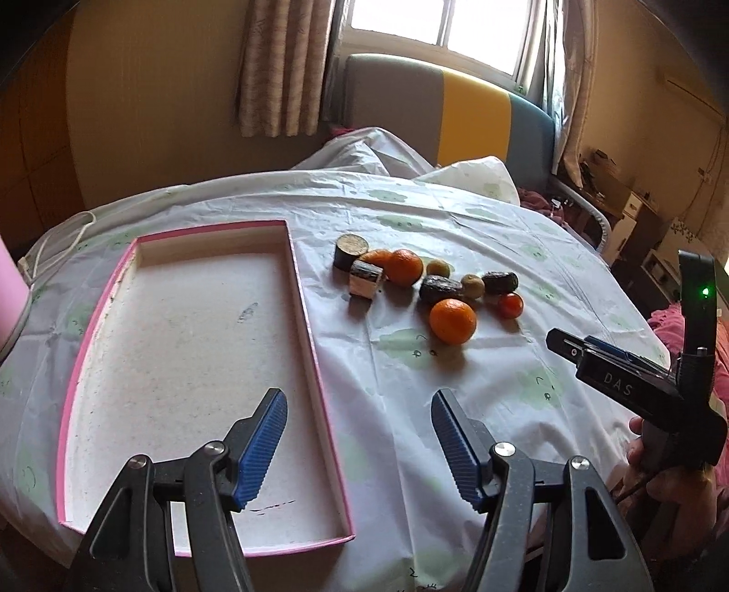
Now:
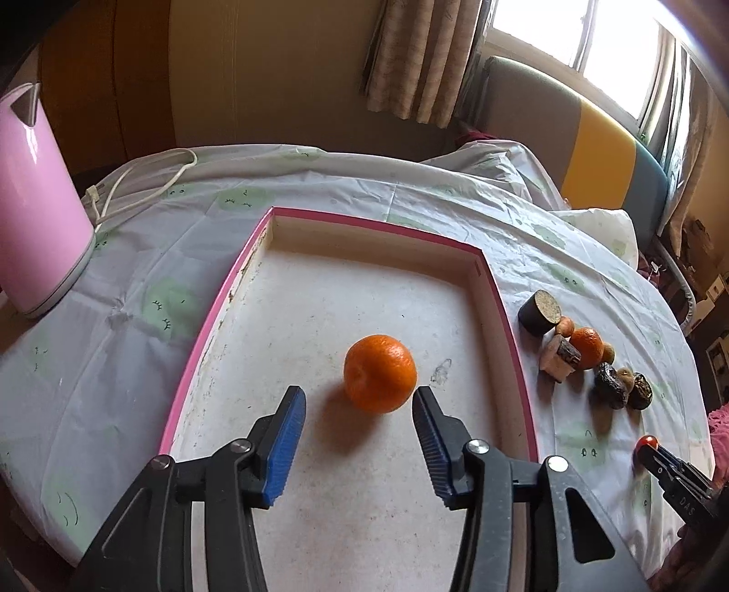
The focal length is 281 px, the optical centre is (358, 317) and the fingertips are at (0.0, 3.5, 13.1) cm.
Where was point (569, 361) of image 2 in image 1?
[367, 277]
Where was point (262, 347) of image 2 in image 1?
[132, 325]
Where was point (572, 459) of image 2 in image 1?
[399, 360]
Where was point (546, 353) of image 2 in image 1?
[350, 279]
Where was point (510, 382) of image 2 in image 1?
[297, 303]
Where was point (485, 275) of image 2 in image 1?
[286, 237]
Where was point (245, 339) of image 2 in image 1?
[123, 323]
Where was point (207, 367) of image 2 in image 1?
[100, 346]
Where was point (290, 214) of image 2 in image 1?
[149, 239]
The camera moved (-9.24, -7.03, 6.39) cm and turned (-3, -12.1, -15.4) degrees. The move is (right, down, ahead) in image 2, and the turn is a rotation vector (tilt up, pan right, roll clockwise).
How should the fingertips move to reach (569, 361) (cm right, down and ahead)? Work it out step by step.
In image 1: (367, 277)
Lens distortion: too large to triangulate
Depth ≈ 16.7 cm
Right of the camera ≈ 16.1 cm
Down from the camera ≈ 3.4 cm
From the fingertips = (right, down, depth) - fingertips = (16.1, 3.4, 16.7) - (0.0, 3.5, 13.1) = (16.1, -0.1, 3.6) cm
Between the fingers? no
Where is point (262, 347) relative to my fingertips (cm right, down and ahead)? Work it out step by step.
In image 1: (132, 325)
Lens distortion: too large to triangulate
Depth ≈ 16.4 cm
Right of the camera ≈ -5.9 cm
Down from the camera ≈ 1.8 cm
From the fingertips = (right, down, depth) - fingertips = (-5.9, 1.8, 16.4) - (0.0, 3.5, 13.1) = (-5.9, -1.7, 3.3) cm
Between the fingers? no
